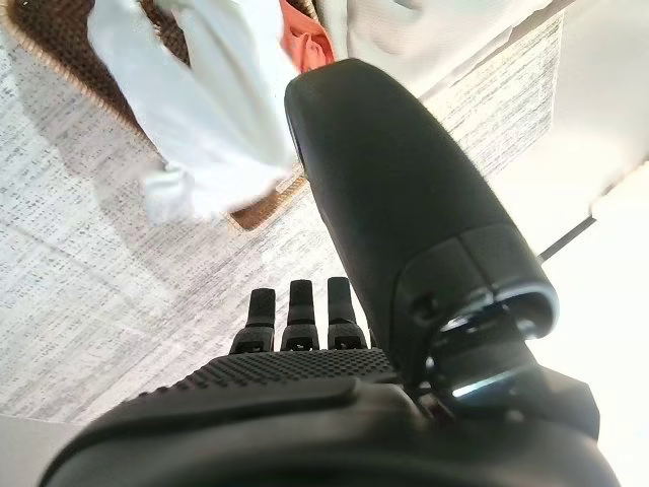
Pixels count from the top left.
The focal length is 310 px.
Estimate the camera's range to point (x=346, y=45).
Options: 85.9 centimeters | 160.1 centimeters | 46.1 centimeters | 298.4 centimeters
46.1 centimeters
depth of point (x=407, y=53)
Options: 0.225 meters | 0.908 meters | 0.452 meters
0.452 meters
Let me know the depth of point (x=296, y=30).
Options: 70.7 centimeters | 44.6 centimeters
44.6 centimeters
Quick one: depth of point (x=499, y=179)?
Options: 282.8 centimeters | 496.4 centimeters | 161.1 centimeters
161.1 centimeters
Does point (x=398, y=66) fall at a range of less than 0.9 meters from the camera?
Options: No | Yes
Yes
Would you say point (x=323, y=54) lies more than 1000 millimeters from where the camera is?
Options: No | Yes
No
